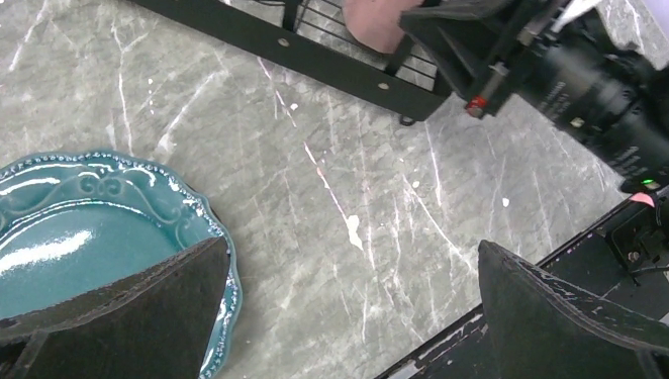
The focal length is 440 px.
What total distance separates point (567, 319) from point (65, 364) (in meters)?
0.088

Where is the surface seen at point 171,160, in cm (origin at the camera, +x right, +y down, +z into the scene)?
(-13.8, -2.5, 38.4)

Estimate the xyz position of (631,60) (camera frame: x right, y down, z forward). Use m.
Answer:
(0.168, -0.074, 0.234)

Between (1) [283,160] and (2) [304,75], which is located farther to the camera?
(2) [304,75]

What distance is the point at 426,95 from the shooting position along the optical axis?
0.399 metres

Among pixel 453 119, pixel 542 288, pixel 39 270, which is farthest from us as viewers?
pixel 453 119

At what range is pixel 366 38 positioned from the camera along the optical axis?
43.2 cm

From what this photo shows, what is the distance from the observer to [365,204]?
417 millimetres

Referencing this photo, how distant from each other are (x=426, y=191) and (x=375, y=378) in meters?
0.184

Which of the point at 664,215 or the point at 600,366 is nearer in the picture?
the point at 600,366

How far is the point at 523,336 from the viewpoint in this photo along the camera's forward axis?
0.100 m

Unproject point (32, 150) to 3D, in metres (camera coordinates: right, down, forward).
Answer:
(-0.236, -0.031, 0.359)

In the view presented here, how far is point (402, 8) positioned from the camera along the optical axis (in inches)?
15.09

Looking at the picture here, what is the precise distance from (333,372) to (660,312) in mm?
388

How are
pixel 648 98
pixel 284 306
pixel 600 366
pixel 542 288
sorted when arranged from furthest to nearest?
pixel 284 306 > pixel 648 98 > pixel 542 288 > pixel 600 366

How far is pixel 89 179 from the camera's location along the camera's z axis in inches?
12.75

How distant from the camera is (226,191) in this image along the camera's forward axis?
1.273 feet

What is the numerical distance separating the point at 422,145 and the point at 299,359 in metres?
0.242

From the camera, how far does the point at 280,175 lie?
0.405m

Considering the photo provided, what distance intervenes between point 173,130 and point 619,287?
0.492m

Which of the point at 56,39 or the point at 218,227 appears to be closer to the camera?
the point at 218,227

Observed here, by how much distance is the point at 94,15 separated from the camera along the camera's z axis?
0.405m

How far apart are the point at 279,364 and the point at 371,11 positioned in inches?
12.61
